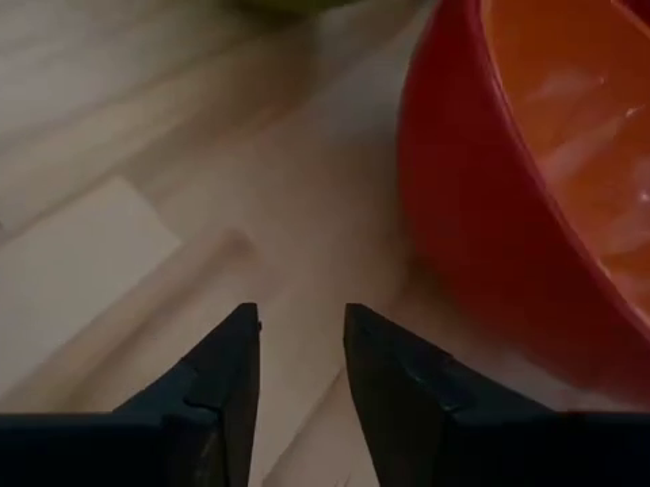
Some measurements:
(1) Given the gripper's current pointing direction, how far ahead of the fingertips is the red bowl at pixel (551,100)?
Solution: Only counting the approach direction, the red bowl at pixel (551,100) is forward of the fingertip plane by 16.9 cm.
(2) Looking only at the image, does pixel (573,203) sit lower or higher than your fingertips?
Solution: Pixel (573,203) is higher in the image.
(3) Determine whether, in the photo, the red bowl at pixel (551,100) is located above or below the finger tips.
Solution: The red bowl at pixel (551,100) appears above the finger tips in the photo.
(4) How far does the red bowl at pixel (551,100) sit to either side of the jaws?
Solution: The left-right offset of the red bowl at pixel (551,100) with respect to the end effector is 15.4 cm to the right.
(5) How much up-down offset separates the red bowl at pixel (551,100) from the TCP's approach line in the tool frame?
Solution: According to the wrist camera, the red bowl at pixel (551,100) sits relative to the claw's center line at 5.0 cm up.
